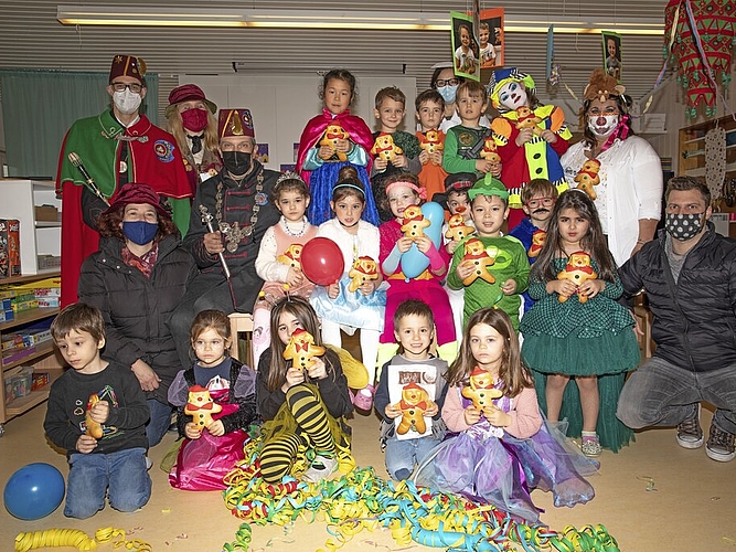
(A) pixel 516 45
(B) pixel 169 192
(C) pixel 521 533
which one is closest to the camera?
(C) pixel 521 533

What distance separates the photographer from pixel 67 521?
9.19ft

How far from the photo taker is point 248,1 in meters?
8.15

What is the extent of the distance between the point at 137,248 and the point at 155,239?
0.39ft

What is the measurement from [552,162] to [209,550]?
3207 mm

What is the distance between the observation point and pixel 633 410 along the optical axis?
335 centimetres

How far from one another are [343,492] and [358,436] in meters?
1.04

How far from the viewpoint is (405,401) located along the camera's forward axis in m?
2.93

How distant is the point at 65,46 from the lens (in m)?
9.06

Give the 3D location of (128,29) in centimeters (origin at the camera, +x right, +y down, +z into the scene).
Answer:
(-335, -345, 876)

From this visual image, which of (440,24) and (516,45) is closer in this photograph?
(440,24)

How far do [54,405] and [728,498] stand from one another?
10.5ft

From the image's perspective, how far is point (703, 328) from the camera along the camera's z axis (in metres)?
3.33

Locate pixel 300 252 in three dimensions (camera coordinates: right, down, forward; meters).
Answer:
(-0.40, -0.14, 3.72)

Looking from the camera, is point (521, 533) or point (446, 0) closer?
point (521, 533)

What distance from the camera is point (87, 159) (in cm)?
439

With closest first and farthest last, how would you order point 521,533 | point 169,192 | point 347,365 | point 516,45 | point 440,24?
point 521,533 → point 347,365 → point 169,192 → point 440,24 → point 516,45

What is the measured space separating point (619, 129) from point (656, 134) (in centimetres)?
765

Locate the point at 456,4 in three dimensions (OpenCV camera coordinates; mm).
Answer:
(1157, -3546, 8095)

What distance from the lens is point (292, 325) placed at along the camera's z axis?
10.6 ft

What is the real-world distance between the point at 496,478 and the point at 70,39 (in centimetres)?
889

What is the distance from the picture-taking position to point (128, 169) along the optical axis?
14.5 feet

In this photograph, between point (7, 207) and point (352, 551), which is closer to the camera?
point (352, 551)
